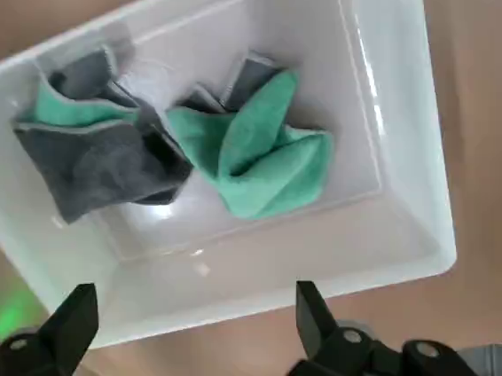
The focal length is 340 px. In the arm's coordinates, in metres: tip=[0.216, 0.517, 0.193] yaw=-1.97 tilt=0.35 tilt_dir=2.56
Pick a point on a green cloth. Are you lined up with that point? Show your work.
Green cloth: pixel (266, 167)
Spot straight below the gripper: (218, 173)
Error right in the picture: about 0.037 m
Error up in the picture: about 0.000 m
Picture right, in the arm's axes = (cos(yaw), sin(yaw)) = (cos(-1.97), sin(-1.97)) = (-0.389, -0.921)
Picture up, in the arm's axes = (-sin(yaw), cos(yaw)) = (0.921, -0.389)
Move = error right * picture right + error up * picture up = 0.037 * (-0.389, -0.921) + 0.000 * (0.921, -0.389) = (-0.014, -0.034) m
New position = tip + move = (0.216, 0.517) + (-0.014, -0.034) = (0.202, 0.483) m
Distance to move = sqrt((-0.014)^2 + (-0.034)^2) = 0.037 m
Lined up (within 0.02 m)? 0.037 >= 0.02, so no
